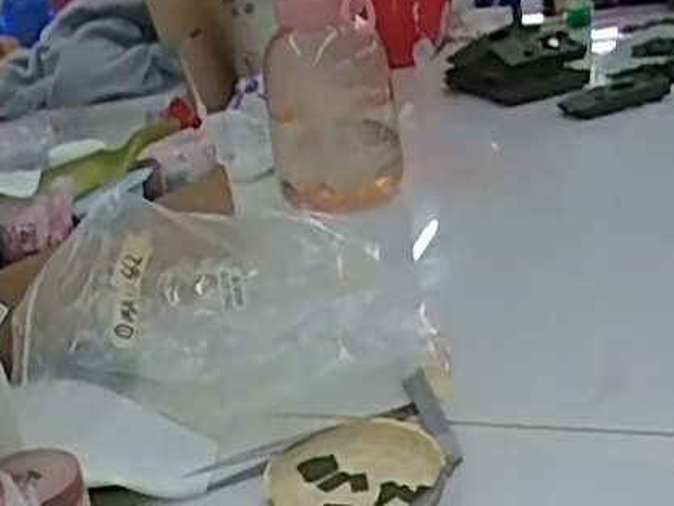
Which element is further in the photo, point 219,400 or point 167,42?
point 167,42

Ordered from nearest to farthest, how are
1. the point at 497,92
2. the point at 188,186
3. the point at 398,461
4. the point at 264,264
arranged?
the point at 398,461
the point at 264,264
the point at 188,186
the point at 497,92

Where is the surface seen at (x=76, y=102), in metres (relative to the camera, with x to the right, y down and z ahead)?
(-0.256, -0.148, 1.018)

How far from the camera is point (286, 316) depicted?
0.569m

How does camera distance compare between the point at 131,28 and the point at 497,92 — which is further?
the point at 497,92

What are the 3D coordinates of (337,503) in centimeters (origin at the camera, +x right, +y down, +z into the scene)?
(0.0, 11.1, 45.9)

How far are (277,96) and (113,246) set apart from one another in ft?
1.085

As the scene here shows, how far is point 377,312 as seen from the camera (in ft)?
1.912

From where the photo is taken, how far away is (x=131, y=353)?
513 mm

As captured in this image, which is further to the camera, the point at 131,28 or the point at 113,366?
the point at 131,28

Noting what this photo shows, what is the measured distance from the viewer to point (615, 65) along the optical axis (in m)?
1.172

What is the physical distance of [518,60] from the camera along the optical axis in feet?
3.855

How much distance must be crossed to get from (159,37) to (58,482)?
659 mm

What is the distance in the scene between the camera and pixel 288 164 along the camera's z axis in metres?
0.848

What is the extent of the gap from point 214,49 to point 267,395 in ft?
2.070

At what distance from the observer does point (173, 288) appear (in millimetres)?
559

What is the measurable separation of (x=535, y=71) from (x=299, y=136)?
426mm

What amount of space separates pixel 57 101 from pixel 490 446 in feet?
2.266

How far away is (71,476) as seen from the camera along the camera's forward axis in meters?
0.396

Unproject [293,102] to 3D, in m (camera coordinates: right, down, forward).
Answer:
(-0.036, -0.123, 0.845)

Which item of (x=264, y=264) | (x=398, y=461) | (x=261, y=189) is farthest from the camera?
(x=261, y=189)

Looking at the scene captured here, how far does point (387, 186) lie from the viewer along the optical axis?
34.38 inches

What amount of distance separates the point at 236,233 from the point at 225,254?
0.045ft
